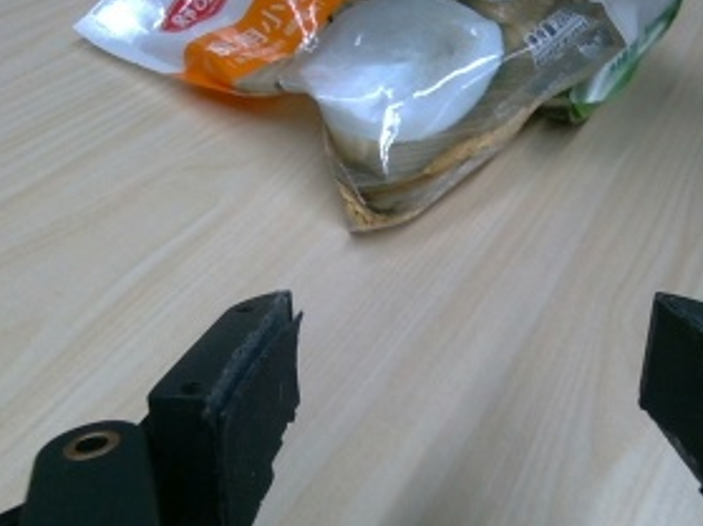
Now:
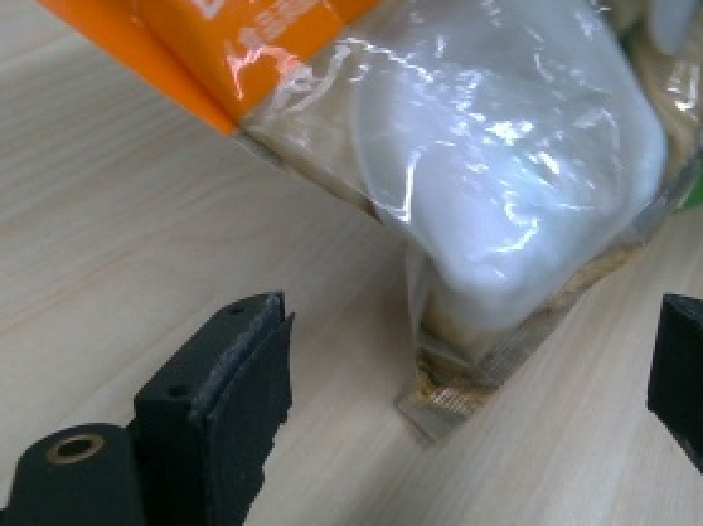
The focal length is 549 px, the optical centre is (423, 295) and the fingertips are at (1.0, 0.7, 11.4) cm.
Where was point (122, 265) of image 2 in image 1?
[150, 187]
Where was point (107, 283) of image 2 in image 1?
[140, 199]
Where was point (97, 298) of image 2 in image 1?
[133, 209]
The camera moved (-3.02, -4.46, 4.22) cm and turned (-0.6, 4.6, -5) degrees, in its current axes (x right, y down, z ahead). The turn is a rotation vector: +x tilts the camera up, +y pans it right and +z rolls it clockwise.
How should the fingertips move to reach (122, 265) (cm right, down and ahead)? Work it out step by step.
In image 1: (150, 187)
Lens distortion: small
Corrected for the turn = (150, 187) rotated by (0.6, -4.6, 5) degrees = (103, 150)
Shift in y = 150 - 265 = -115 px
Pixels from centre = 150 - 295 = -145 px
Depth = (focal length * move down - pixels from centre * move ahead) / shift = (549 * (-4.46) - (-145) * 4.22) / (-115) = (-2448.54 - (-611.9)) / (-115) = -1836.64 / (-115) = 16.0 cm
Right of the camera = (x - centre x) * depth / focal length = (122 - 423) * 16.0 / 549 = -8.8 cm
Down from the camera = (y - centre y) * depth / focal length = (265 - 295) * 16.0 / 549 = -0.9 cm
From the fingertips = (right, down, depth) - fingertips = (-8.8, -0.9, 16.0) - (1.0, 0.7, 11.4) = (-9.8, -1.6, 4.6) cm
If I closed now, would that point be between the fingertips? no
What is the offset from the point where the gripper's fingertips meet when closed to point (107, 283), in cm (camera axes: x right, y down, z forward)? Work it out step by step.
In image 1: (140, 199)
Lens distortion: small
Corrected for the turn = (140, 199) rotated by (0.6, -4.6, 5) degrees = (91, 161)
Shift in y = 161 - 283 = -122 px
Pixels from centre = 161 - 295 = -134 px
Depth = (focal length * move down - pixels from centre * move ahead) / shift = (549 * (-4.46) - (-134) * 4.22) / (-122) = (-2448.54 - (-565.48)) / (-122) = -1883.06 / (-122) = 15.4 cm
Right of the camera = (x - centre x) * depth / focal length = (107 - 423) * 15.4 / 549 = -8.9 cm
Down from the camera = (y - centre y) * depth / focal length = (283 - 295) * 15.4 / 549 = -0.3 cm
From the fingertips = (right, down, depth) - fingertips = (-8.9, -0.3, 15.4) - (1.0, 0.7, 11.4) = (-9.9, -1.0, 4.0) cm
If I closed now, would that point be between the fingertips? no
